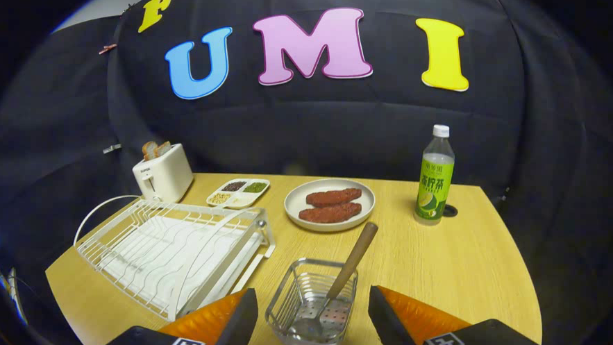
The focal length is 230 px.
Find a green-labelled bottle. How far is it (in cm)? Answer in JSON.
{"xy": [436, 175], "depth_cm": 35.4}
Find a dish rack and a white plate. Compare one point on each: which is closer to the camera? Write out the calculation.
Dish rack: pixel (173, 251), depth ≈ 40.3 cm
White plate: pixel (334, 183), depth ≈ 56.8 cm
Comparison: 40.3 < 56.8
Answer: dish rack
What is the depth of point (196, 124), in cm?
73.7
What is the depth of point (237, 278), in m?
0.338
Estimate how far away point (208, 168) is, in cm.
84.1
